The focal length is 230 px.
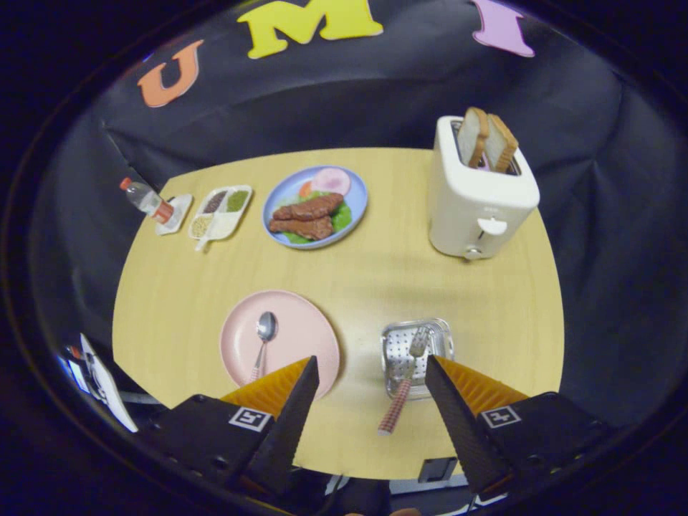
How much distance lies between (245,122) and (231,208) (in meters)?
0.348

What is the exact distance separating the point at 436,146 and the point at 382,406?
1.496 ft

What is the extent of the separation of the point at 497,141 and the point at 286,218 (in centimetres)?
36.8

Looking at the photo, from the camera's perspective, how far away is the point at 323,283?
0.362 metres

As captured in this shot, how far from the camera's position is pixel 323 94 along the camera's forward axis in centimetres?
43.6

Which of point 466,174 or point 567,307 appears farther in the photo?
point 567,307

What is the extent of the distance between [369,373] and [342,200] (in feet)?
1.077

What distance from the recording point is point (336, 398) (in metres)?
0.277

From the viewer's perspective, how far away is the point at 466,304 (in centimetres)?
30.5

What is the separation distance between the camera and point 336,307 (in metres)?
0.341

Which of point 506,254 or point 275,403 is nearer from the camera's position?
point 275,403

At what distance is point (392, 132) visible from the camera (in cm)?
53.0

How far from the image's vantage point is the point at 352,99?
0.447m

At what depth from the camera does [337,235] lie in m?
0.360

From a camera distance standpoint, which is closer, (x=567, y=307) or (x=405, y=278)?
(x=405, y=278)

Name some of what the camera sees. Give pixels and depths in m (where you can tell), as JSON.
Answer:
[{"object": "small bottle", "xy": [146, 199]}, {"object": "white toaster", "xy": [477, 193], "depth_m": 0.206}, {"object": "pink plate", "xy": [294, 326], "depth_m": 0.330}, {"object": "metal spoon", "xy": [266, 334], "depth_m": 0.326}, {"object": "white divided dish", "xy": [221, 211], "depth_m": 0.464}, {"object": "metal cutlery holder", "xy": [441, 337]}]

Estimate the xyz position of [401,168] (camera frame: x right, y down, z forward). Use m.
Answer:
(0.118, -0.222, 0.449)

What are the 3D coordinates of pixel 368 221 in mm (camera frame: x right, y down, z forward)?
(42, -73, 399)
